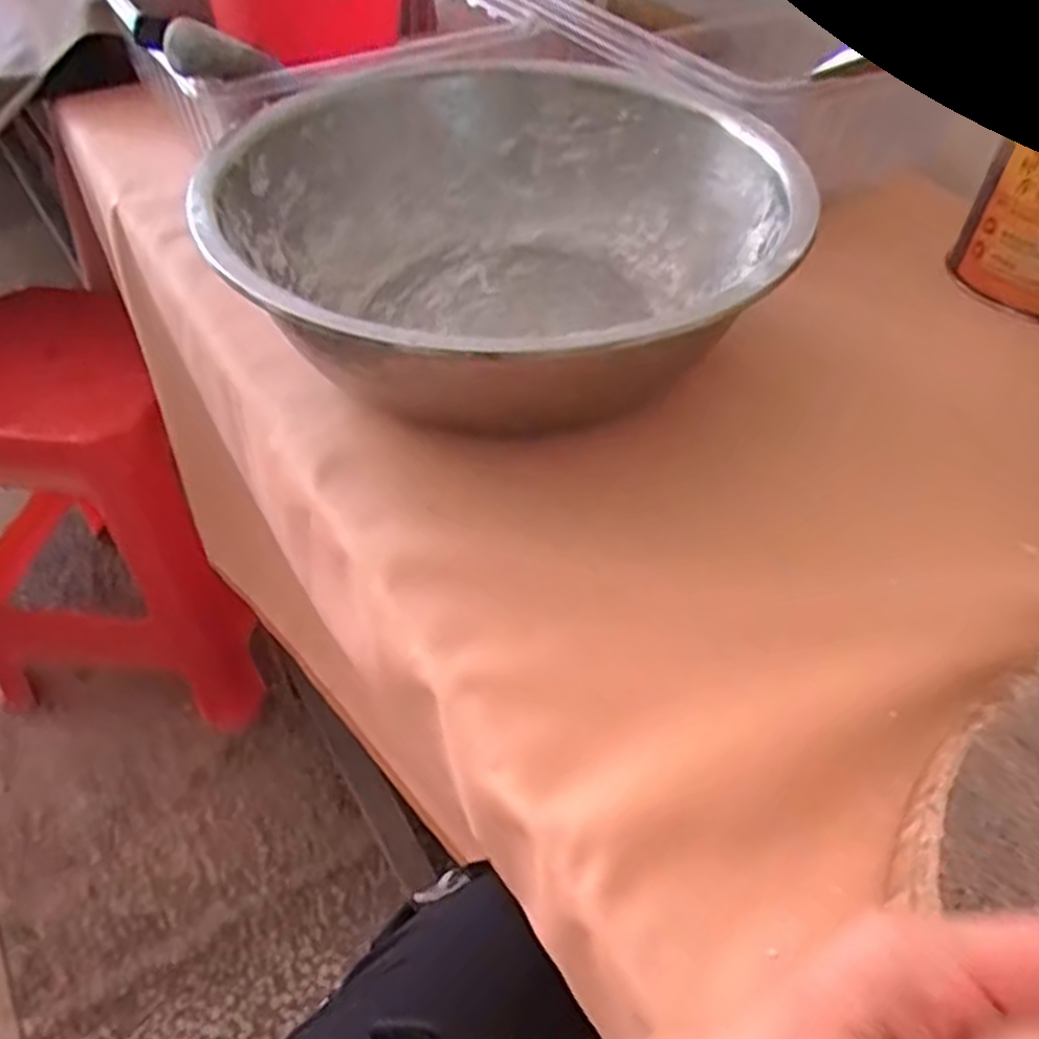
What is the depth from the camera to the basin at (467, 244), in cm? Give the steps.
Opposite edges: (187, 213), (821, 213)
Physical span across the line of sight ≈ 39.0 cm
Span in the image = 821 - 187 = 634 px
Focal length ≈ 830 px
Depth = focal length * physical span / span in the image = 830 * 39.0 / 634 = 51.1 cm
